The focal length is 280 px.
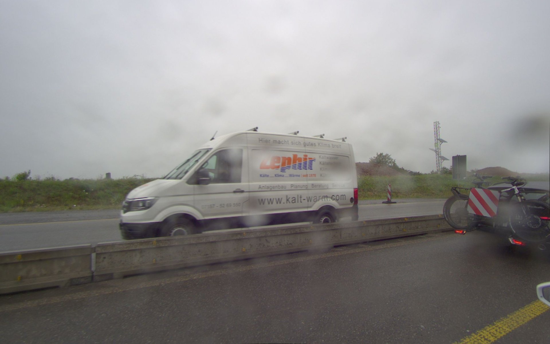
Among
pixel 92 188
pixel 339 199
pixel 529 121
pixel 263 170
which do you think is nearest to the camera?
pixel 529 121

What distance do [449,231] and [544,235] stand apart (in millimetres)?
1391

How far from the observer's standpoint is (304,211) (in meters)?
6.94

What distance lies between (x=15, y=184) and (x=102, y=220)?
11.1 meters

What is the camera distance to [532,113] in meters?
4.67

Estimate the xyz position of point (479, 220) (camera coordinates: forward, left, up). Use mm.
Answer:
(5124, -3675, -811)

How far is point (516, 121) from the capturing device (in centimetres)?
487

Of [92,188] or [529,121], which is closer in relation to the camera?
[529,121]

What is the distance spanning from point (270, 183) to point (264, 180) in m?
0.23

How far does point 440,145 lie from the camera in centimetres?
547

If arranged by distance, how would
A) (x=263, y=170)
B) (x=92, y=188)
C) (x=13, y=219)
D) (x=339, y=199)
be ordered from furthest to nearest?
(x=92, y=188)
(x=13, y=219)
(x=339, y=199)
(x=263, y=170)

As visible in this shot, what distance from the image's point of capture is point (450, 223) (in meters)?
5.38

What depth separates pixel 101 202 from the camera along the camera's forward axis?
16.0m

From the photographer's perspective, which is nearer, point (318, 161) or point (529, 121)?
point (529, 121)

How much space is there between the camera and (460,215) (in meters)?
5.33

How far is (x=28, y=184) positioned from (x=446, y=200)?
20419 millimetres

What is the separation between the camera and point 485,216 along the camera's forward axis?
16.5 feet

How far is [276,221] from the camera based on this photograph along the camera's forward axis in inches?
259

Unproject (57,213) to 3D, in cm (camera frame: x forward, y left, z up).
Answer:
(1064, 829, -142)

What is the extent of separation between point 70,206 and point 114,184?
4.26 meters

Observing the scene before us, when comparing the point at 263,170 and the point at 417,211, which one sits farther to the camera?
the point at 263,170

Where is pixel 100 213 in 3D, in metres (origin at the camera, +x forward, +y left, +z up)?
(10.79, 6.74, -1.44)

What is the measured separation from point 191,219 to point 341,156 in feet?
13.7
